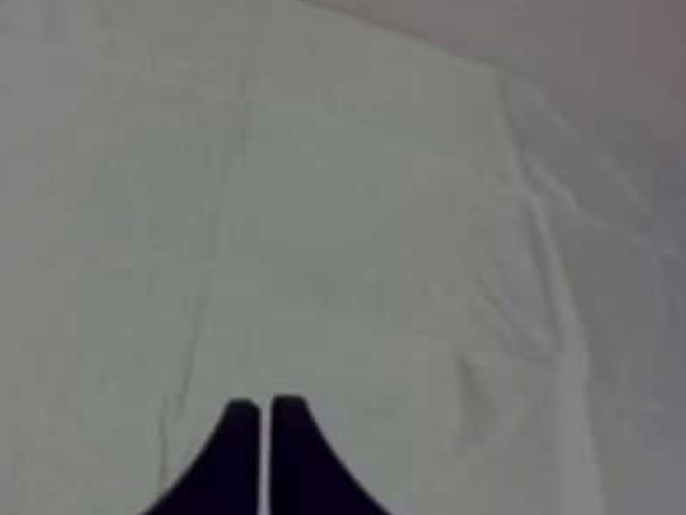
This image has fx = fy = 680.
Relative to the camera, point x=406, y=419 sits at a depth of 12.6 inches.
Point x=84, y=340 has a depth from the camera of 11.6 inches.
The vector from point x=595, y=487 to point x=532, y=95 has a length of 15.9 inches.
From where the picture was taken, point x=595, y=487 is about 12.7 inches away.
